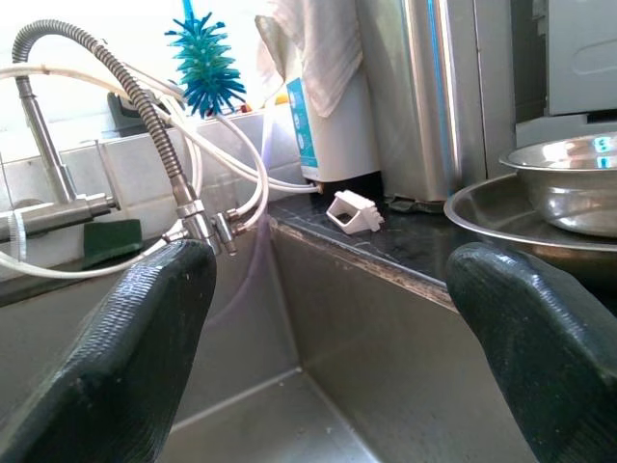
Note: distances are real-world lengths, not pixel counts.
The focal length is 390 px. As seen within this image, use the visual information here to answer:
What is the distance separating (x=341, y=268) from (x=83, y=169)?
0.32 meters

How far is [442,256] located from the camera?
0.824 ft

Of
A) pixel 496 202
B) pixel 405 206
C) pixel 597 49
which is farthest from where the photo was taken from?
pixel 597 49

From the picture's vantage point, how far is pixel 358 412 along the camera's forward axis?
14.93 inches

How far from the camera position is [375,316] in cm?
29.1

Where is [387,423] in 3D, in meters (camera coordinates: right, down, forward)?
(0.067, 0.163, 0.329)

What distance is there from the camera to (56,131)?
0.45 metres

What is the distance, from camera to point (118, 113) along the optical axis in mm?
479

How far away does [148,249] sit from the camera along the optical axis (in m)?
0.42

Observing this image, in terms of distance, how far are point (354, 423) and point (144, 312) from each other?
0.39 metres

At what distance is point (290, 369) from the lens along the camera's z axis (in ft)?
1.70

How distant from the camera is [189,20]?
0.34 meters

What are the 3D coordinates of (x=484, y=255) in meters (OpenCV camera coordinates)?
(0.040, 0.005, 0.087)

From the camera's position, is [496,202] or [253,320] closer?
[496,202]

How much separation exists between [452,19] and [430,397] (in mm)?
284

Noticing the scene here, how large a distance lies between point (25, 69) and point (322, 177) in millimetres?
307

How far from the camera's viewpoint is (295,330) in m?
0.48

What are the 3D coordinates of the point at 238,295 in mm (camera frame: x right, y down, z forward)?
(-89, 75, 474)

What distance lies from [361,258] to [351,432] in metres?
0.22

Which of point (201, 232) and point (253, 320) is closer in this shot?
point (201, 232)

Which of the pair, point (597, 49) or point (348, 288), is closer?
point (348, 288)

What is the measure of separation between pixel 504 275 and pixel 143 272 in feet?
0.24

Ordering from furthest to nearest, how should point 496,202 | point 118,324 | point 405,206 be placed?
point 405,206, point 496,202, point 118,324
